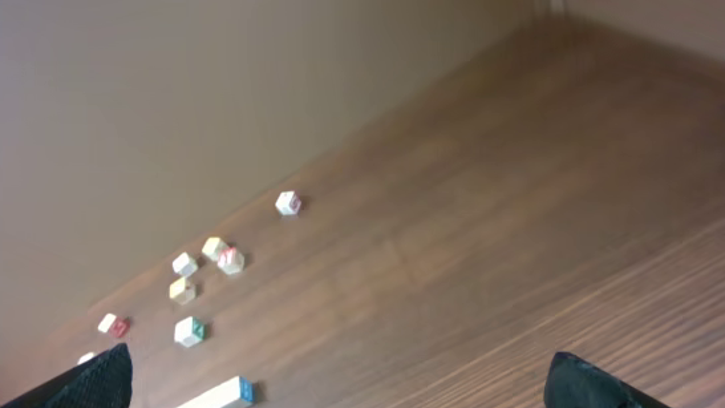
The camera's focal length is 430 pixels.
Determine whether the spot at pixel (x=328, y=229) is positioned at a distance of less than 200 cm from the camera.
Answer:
yes
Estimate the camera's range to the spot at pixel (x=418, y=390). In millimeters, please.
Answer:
463 mm
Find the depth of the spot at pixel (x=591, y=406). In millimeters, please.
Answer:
80 mm
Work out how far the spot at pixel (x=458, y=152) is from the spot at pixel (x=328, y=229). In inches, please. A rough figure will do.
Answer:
9 in
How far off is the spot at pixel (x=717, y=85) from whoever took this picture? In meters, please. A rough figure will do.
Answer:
0.56 m
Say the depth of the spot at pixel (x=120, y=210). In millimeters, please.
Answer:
773 mm
